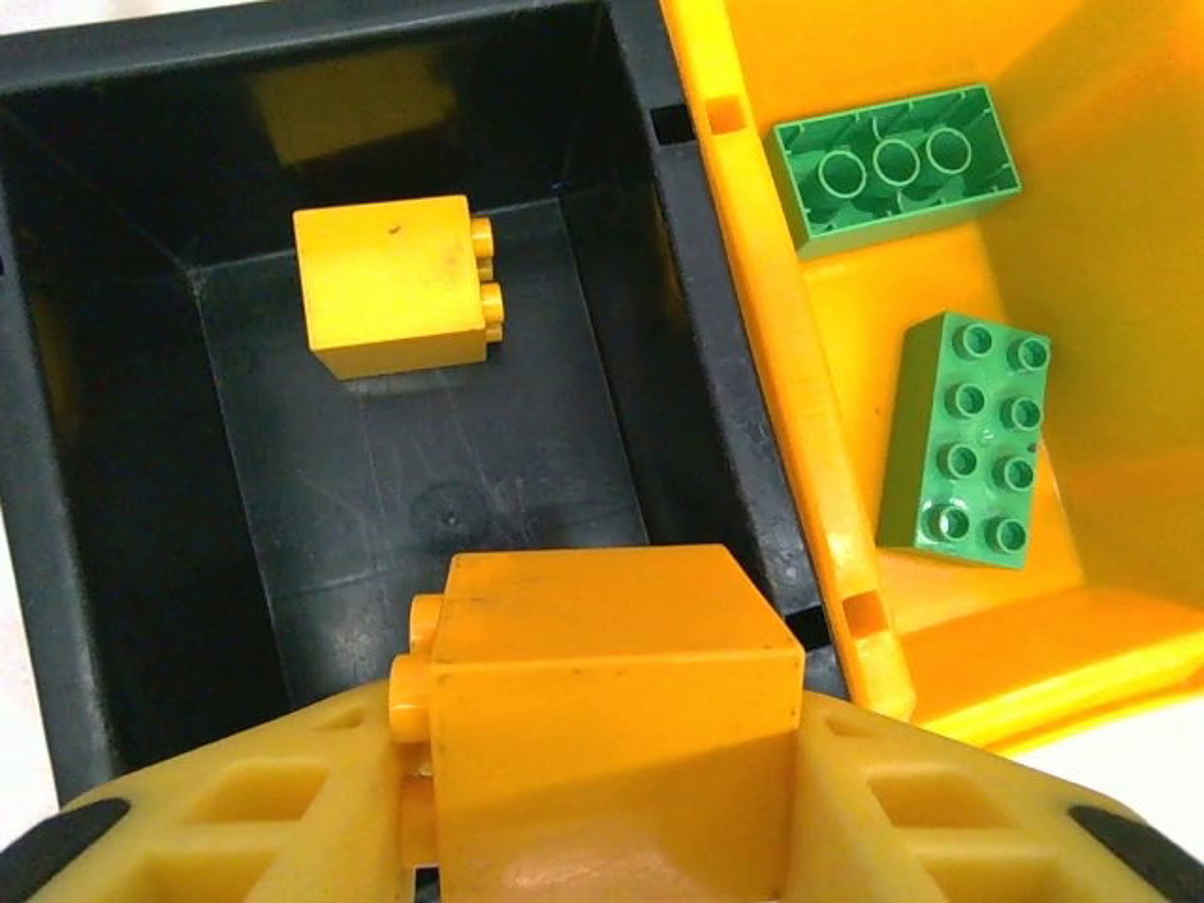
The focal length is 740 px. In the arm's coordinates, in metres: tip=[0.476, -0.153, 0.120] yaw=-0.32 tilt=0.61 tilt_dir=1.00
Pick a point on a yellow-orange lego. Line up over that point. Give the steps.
Yellow-orange lego: at (593, 649)
Going straight down, the gripper lands at: (595, 727)
Gap right in the image: about -0.004 m
Gap up in the image: about 0.012 m
Image right, in the arm's axes = (cos(yaw), sin(yaw)) = (cos(-0.32), sin(-0.32)) = (0.949, -0.315)
Image up, in the arm's axes = (-sin(yaw), cos(yaw)) = (0.315, 0.949)
Move = gap right * image right + gap up * image up = -0.004 * (0.949, -0.315) + 0.012 * (0.315, 0.949) = (0.000, 0.013) m
New position = tip + move = (0.476, -0.153) + (0.000, 0.013) = (0.476, -0.140) m
Distance to move = sqrt(0.000^2 + 0.013^2) = 0.013 m
Lined up already (within 0.02 m)? 0.013 < 0.02, so yes
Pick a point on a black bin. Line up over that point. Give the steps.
Black bin: at (113, 471)
Going straight down, the gripper lands at: (595, 727)
Gap right in the image: about -0.077 m
Gap up in the image: about 0.036 m
Image right, in the arm's axes = (cos(yaw), sin(yaw)) = (cos(-0.32), sin(-0.32)) = (0.949, -0.315)
Image up, in the arm's axes = (-sin(yaw), cos(yaw)) = (0.315, 0.949)
Move = gap right * image right + gap up * image up = -0.077 * (0.949, -0.315) + 0.036 * (0.315, 0.949) = (-0.062, 0.058) m
New position = tip + move = (0.476, -0.153) + (-0.062, 0.058) = (0.414, -0.095) m
Distance to move = sqrt((-0.062)^2 + 0.058^2) = 0.085 m
Lined up already (within 0.02 m)? 0.085 >= 0.02, so no
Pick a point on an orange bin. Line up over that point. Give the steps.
Orange bin: at (1110, 377)
Going straight down, the gripper lands at: (595, 727)
Gap right in the image: about 0.145 m
Gap up in the image: about 0.068 m
Image right, in the arm's axes = (cos(yaw), sin(yaw)) = (cos(-0.32), sin(-0.32)) = (0.949, -0.315)
Image up, in the arm's axes = (-sin(yaw), cos(yaw)) = (0.315, 0.949)
Move = gap right * image right + gap up * image up = 0.145 * (0.949, -0.315) + 0.068 * (0.315, 0.949) = (0.159, 0.019) m
New position = tip + move = (0.476, -0.153) + (0.159, 0.019) = (0.635, -0.134) m
Distance to move = sqrt(0.159^2 + 0.019^2) = 0.160 m
Lined up already (within 0.02 m)? 0.160 >= 0.02, so no
